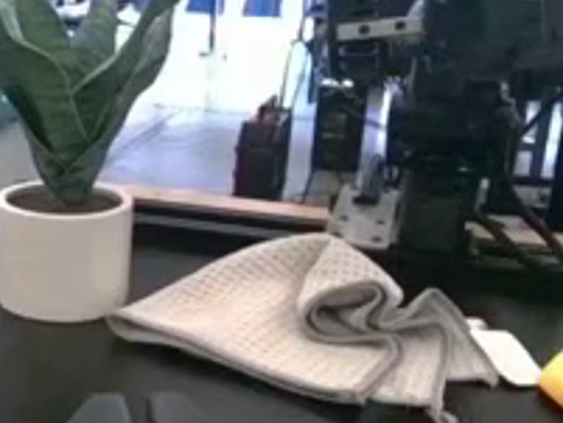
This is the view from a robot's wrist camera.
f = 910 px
How far away does pixel [480, 147] sit from the point where this was shot? A rough figure will do. Answer in a sentence. The depth is 73 centimeters.
How far away does pixel [147, 133] sit from the point where this was shot? A rough figure will do. Answer in a sentence. The depth is 483 centimeters.
How far away does pixel [527, 60] sit from the point where this was shot? A rough figure will do. Answer in a sentence. The depth is 55 centimeters.
How far away does pixel [519, 278] sit from the point where this was shot? A rough figure will do. Answer in a sentence. The depth is 74 centimeters.
